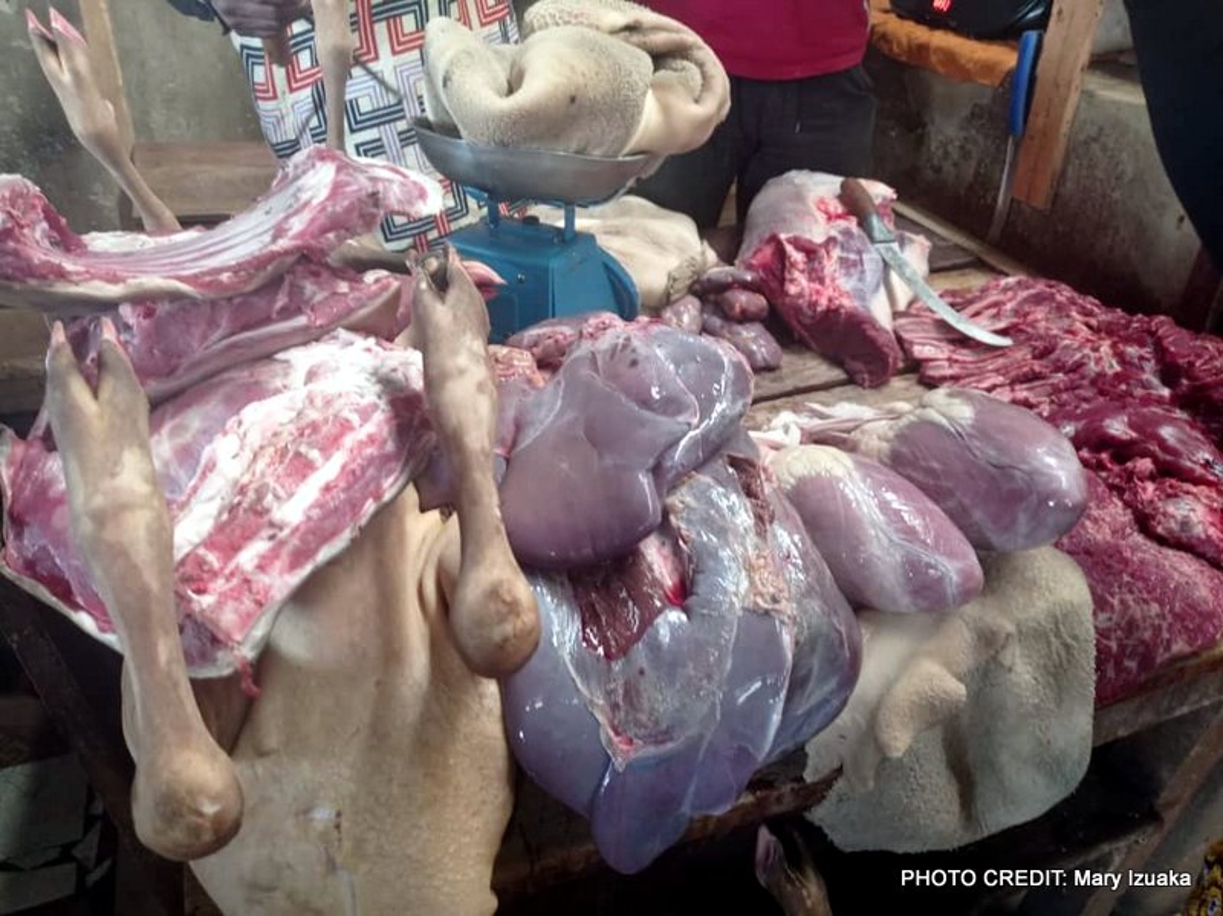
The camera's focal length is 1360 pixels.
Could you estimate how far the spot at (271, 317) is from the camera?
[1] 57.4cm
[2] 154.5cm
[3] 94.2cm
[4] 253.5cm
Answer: 3
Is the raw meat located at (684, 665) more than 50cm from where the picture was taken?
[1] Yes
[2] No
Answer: 1
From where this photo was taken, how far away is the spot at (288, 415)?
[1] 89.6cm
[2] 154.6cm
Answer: 1
